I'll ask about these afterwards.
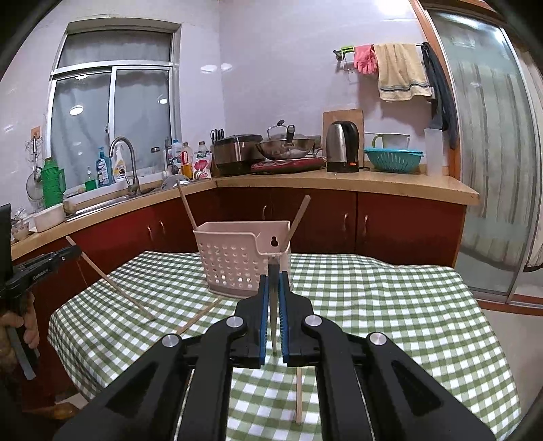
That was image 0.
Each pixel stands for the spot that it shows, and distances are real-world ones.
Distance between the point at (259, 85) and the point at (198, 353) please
1713 millimeters.

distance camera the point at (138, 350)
261 millimeters.

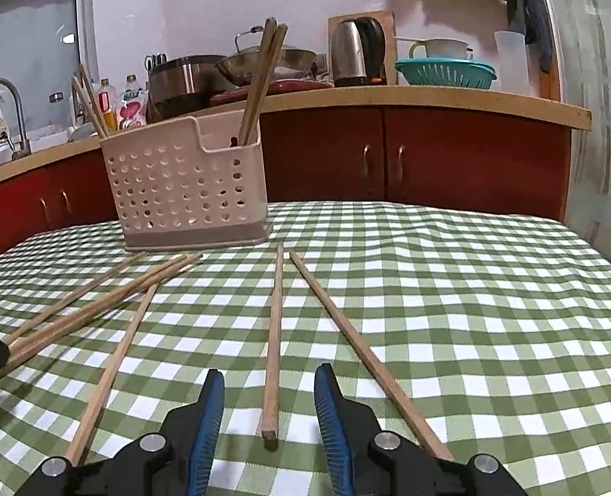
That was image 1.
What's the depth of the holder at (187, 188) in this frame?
339 millimeters.

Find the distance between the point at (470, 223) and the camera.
395 millimeters.

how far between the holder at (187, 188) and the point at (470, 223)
340 millimeters.

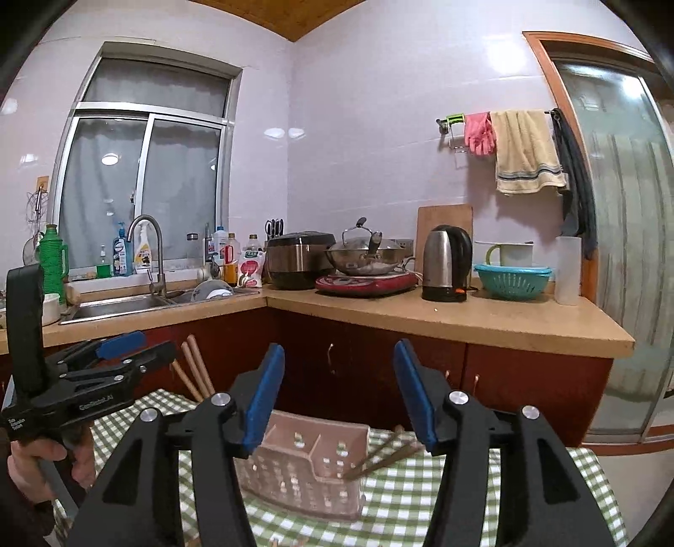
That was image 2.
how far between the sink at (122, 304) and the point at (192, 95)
1486 millimeters.

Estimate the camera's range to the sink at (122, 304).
782 millimeters.

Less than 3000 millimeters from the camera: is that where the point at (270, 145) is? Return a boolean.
True

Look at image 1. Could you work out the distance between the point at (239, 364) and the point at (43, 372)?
145 millimeters.

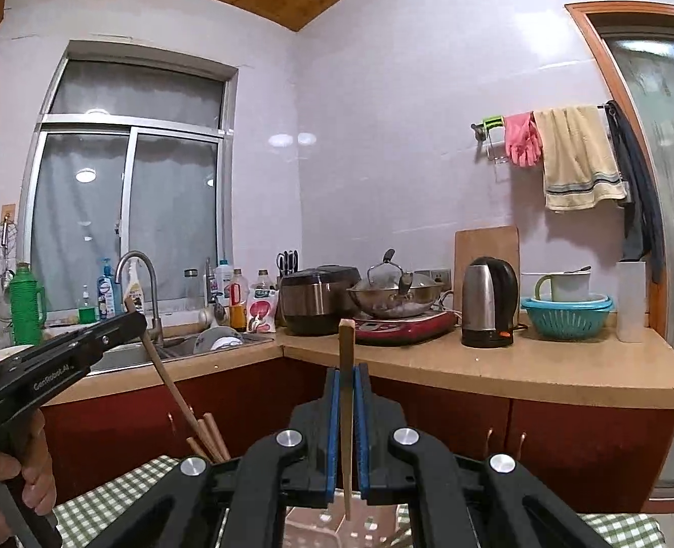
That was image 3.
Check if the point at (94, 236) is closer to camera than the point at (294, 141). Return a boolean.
True

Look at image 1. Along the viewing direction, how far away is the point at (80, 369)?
174 millimeters.

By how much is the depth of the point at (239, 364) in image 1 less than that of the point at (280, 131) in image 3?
1574 millimeters.

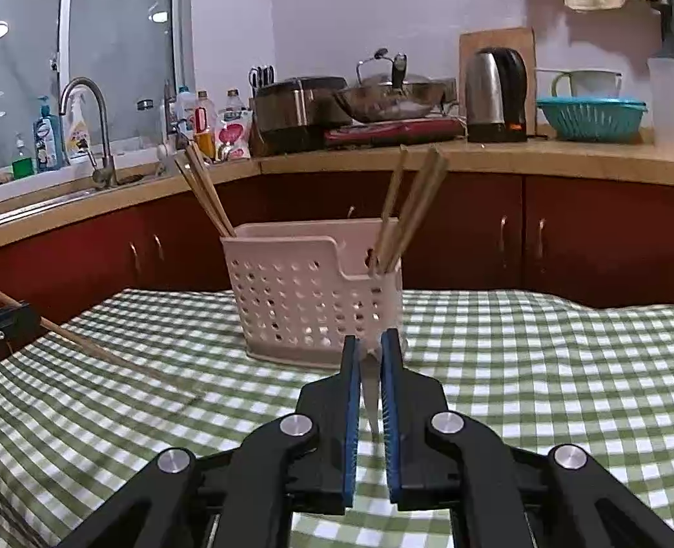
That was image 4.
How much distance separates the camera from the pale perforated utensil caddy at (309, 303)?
399 millimeters.

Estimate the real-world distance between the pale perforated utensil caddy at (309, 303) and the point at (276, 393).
99 millimeters.

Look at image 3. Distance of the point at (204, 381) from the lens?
794 millimeters.

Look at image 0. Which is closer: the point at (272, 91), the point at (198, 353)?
The point at (198, 353).

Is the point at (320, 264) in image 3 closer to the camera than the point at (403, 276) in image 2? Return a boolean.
False

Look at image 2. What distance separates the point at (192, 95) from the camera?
1223 millimeters.

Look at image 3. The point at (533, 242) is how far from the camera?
934 millimeters.

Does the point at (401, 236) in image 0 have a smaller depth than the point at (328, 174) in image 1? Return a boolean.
True

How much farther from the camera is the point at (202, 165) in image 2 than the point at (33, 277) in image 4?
730 millimeters.

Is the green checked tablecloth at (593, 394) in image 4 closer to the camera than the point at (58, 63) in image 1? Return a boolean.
True

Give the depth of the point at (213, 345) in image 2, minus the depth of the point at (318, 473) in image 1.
682 millimeters.

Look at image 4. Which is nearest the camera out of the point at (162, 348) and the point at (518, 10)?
The point at (162, 348).

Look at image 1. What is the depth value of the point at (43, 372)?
169 millimeters.

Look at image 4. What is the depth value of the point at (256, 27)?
1570 millimeters.

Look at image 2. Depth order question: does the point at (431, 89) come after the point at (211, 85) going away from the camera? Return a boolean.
False

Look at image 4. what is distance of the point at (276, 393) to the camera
389 millimeters.

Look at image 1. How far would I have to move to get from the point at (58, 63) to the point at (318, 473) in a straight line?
1912 millimeters.

